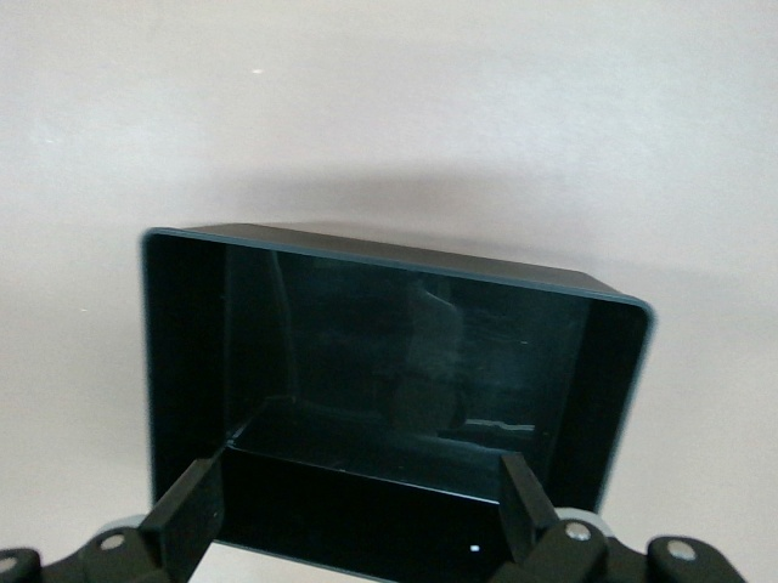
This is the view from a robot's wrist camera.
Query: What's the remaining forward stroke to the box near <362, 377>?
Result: 25.9 cm
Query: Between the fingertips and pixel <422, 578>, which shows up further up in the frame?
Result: The fingertips
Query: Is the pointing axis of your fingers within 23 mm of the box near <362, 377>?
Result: No
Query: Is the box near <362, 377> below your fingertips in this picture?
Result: No
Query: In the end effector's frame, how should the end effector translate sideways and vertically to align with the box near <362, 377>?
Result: Left: 1.3 cm, then down: 4.6 cm
